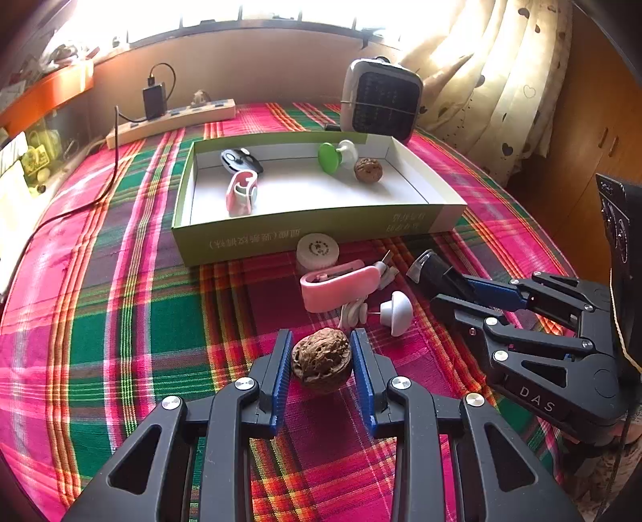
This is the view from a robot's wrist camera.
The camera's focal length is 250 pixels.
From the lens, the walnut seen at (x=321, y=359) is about 3.8 in away.
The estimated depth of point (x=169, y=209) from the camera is 7.4 in.
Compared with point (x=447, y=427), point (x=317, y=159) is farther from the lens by 8.1 in.
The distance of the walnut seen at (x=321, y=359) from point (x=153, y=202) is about 8.5 in.
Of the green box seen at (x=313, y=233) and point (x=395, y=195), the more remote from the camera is point (x=395, y=195).
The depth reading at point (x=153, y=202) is 7.6 in.
